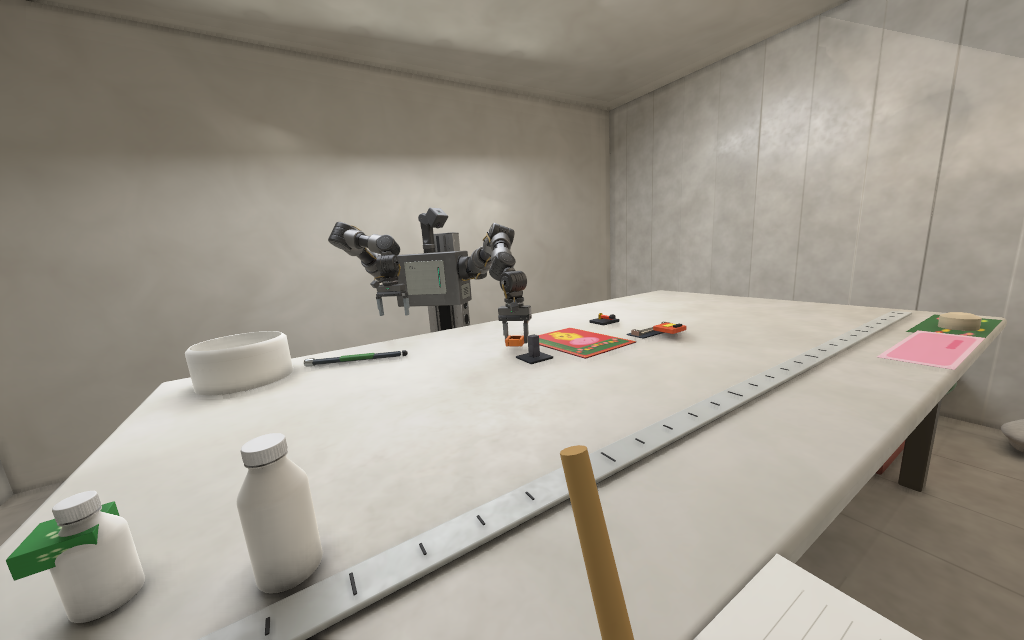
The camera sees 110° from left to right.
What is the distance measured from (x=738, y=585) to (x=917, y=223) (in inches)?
107.71

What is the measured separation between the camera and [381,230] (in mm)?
2673

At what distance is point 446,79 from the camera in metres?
2.762

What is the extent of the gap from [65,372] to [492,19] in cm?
303.2

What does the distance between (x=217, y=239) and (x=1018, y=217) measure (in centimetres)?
425.2

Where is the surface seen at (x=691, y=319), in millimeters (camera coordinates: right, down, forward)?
(789, -2, 1588)

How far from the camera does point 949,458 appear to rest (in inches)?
66.78

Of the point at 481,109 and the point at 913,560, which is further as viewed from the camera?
the point at 481,109

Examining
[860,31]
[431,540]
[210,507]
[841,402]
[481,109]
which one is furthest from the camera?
[481,109]

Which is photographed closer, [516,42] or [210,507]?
[210,507]

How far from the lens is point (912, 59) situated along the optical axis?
1945 millimetres

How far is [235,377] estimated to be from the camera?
105.0 cm

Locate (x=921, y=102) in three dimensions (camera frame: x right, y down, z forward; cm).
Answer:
(220.2, -116.9, 194.3)

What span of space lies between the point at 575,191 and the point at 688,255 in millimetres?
1229

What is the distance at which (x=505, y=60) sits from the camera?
2536mm

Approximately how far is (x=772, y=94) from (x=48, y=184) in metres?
4.268

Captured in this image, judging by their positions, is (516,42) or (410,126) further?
(410,126)

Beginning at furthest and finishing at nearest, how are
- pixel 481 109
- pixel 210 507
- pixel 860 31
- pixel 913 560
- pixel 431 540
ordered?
pixel 481 109, pixel 860 31, pixel 913 560, pixel 210 507, pixel 431 540

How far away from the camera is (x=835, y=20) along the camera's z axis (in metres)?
2.172

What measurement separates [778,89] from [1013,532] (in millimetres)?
2605

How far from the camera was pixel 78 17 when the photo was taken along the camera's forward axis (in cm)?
178.8

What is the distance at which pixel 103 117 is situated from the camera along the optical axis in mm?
1877

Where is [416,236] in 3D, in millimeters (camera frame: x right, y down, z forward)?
(-744, -650, 2815)
